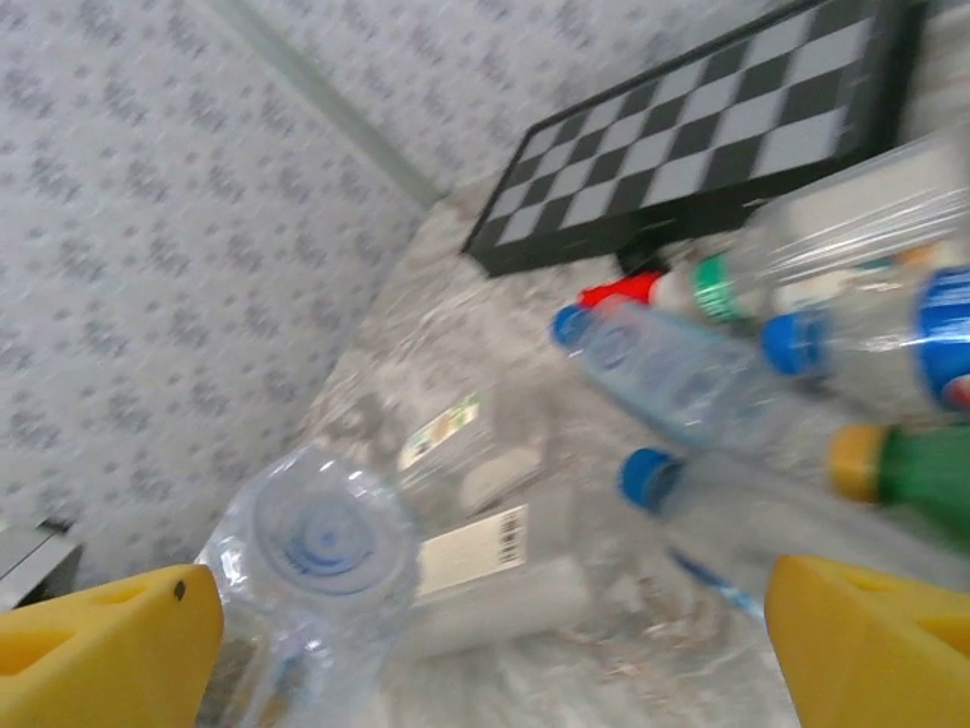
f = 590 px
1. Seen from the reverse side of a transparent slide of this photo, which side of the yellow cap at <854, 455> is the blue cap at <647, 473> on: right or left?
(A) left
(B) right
(B) right
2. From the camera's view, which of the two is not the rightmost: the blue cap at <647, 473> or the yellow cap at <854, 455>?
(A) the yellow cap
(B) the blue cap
(B) the blue cap
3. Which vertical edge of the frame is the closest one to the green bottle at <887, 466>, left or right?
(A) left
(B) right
(B) right
